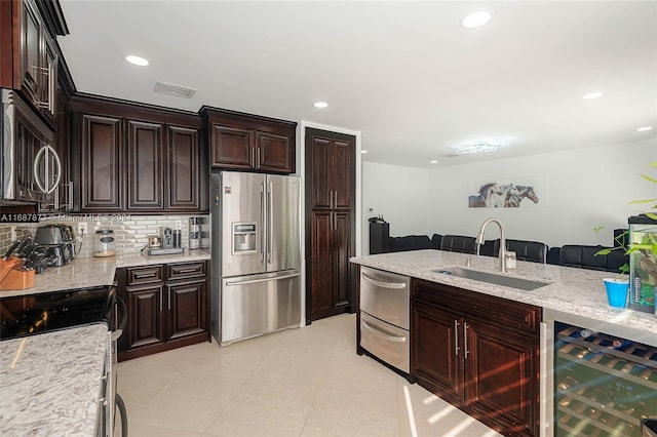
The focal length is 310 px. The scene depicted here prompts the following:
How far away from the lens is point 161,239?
3447mm

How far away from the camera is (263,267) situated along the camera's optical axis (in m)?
3.42

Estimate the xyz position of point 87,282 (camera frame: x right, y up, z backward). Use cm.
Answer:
(-153, -41, -200)

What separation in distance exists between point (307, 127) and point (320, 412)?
2967 mm

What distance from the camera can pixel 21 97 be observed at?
121cm

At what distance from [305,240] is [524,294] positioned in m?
2.47

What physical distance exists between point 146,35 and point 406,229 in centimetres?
679

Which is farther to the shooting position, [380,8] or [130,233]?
[130,233]

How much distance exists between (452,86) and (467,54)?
585mm

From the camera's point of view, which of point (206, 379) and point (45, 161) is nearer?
point (45, 161)

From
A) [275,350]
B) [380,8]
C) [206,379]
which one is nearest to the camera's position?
[380,8]

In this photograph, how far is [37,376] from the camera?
91 centimetres

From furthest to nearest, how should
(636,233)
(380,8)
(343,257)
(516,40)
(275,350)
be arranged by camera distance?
(343,257) > (275,350) > (516,40) > (380,8) > (636,233)

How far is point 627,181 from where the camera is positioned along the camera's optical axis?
16.9 feet

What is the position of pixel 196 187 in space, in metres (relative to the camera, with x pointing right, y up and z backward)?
(-1.47, 0.35, -3.48)

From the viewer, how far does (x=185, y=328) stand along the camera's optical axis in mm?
3215

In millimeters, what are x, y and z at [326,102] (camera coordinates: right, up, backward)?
(-15, 1157, -3109)

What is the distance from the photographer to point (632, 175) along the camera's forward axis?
16.7 ft

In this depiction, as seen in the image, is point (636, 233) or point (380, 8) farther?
point (380, 8)

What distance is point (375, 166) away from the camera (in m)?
7.18

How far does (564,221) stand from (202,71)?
21.4ft

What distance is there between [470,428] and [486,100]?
2.82m

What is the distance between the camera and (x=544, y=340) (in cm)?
165
